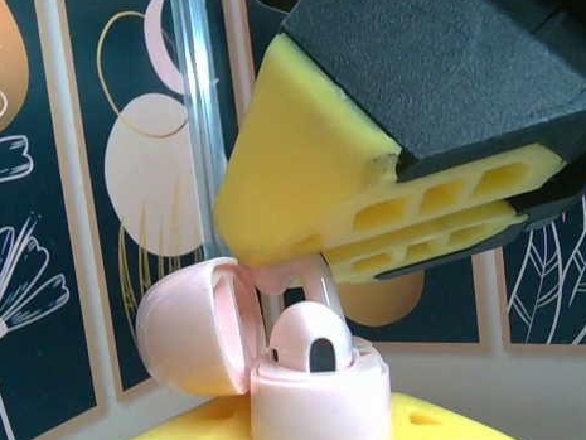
From where the camera stands, is the spot at x=261, y=153 or the pink earbud at x=308, y=342 closer? pink earbud at x=308, y=342
quick q: the spot at x=557, y=213 under 20 cm from the cam? (yes/no) Yes
distance camera the pink charging case at x=320, y=436
[cm] No need to be exact. Just the number. 6
In three-dimensional space, how far apart are the spot at x=557, y=213 and the pink earbud at x=308, y=342 (cm)? No need to be exact. Just the number. 9
Tell me which of the spot at x=420, y=110 and the spot at x=92, y=289 sits nearer to the lens. spot at x=420, y=110
